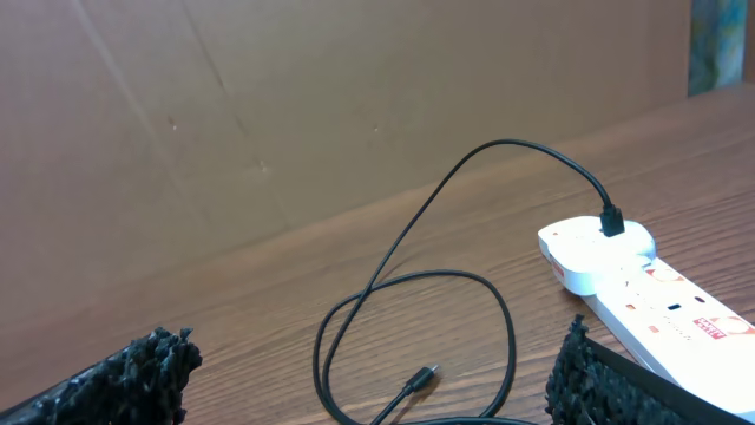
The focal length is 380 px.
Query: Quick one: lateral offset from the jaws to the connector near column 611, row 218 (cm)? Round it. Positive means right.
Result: +18
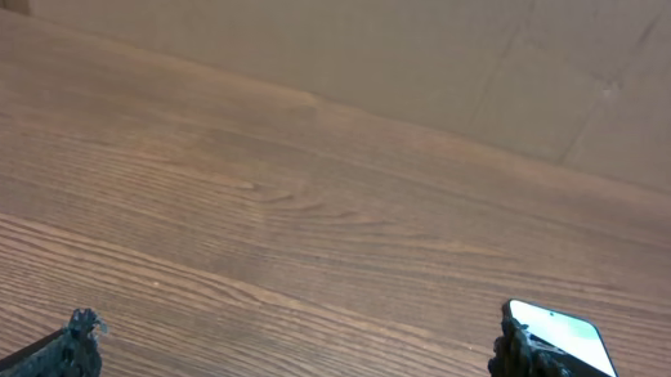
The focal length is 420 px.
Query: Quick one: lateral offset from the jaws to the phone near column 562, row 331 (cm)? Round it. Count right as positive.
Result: +21
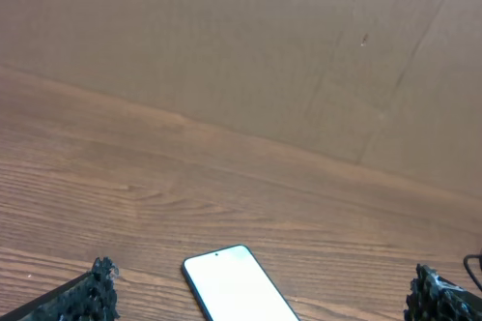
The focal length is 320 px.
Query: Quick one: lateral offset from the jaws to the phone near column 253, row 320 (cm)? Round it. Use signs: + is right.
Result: -1
